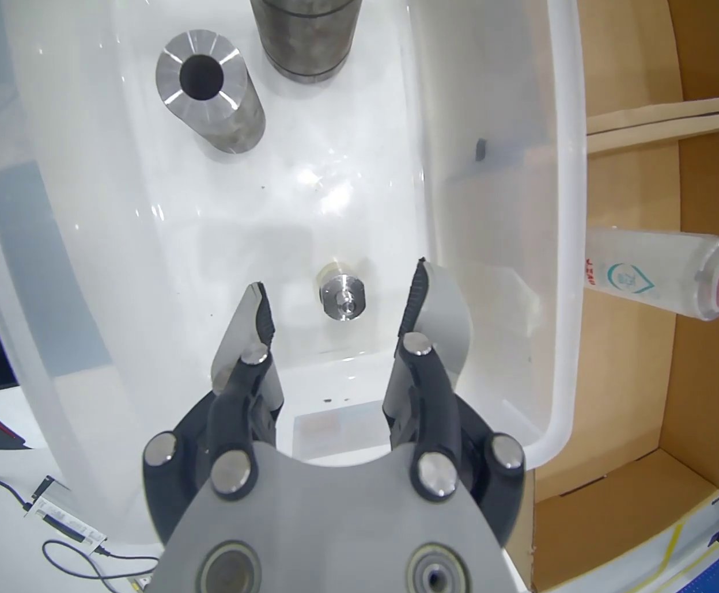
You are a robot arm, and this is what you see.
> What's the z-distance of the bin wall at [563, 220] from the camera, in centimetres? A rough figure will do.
I'd say 10 centimetres.
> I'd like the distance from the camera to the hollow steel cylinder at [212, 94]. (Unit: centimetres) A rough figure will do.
About 11 centimetres.
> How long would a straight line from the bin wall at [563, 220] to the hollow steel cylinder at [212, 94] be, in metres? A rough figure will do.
That's roughly 0.15 metres.
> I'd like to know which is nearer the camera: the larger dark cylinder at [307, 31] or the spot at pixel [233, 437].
The spot at pixel [233, 437] sits closer.
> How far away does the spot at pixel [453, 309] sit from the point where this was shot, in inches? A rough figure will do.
That's 4 inches.
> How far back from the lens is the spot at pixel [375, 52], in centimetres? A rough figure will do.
The depth is 15 centimetres.
